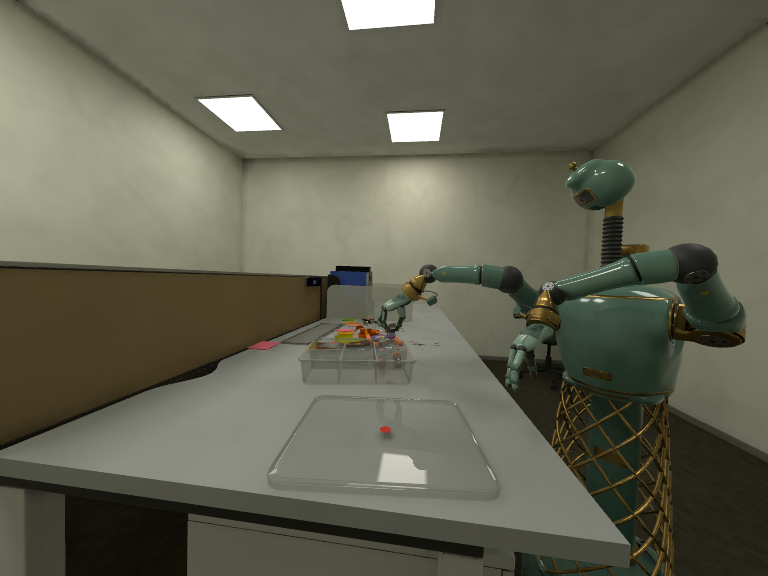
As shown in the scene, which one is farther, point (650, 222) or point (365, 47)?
point (650, 222)

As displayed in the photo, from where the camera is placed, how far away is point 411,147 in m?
3.44

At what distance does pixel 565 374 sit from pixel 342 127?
318.7 centimetres

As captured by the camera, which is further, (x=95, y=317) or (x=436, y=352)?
(x=436, y=352)

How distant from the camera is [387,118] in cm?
281.7

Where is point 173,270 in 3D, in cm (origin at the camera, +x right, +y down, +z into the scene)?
(-54.5, -4.5, 70.1)

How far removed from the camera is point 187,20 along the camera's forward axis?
1810 millimetres

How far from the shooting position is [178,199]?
2919 millimetres

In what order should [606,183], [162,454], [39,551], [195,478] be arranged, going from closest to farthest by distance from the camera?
[195,478] → [162,454] → [39,551] → [606,183]

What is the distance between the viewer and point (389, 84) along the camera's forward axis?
2.34 meters

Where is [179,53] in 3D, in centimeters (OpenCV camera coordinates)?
(-157.5, -180.6, 208.5)

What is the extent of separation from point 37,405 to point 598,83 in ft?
11.57

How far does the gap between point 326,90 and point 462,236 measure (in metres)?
2.22

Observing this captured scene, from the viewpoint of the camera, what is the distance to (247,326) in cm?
102.2

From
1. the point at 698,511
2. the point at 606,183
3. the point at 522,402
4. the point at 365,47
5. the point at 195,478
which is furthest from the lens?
the point at 522,402

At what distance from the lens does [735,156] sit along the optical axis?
1.84 metres

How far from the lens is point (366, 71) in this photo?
86.76 inches

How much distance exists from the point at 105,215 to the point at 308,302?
6.874ft

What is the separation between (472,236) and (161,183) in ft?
11.56

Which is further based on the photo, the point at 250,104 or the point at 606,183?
the point at 250,104

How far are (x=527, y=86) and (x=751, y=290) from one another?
2.15 m

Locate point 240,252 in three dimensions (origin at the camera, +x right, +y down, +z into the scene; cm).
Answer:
(-210.3, -52.0, 396.8)

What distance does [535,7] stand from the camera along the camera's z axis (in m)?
1.65
